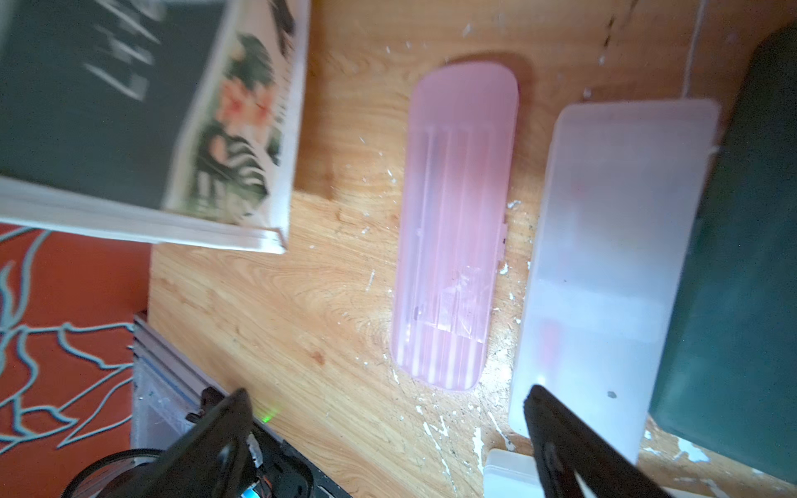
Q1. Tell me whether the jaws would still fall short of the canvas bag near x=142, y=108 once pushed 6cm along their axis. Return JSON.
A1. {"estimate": true}

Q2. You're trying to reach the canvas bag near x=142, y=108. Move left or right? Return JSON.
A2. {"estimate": "left"}

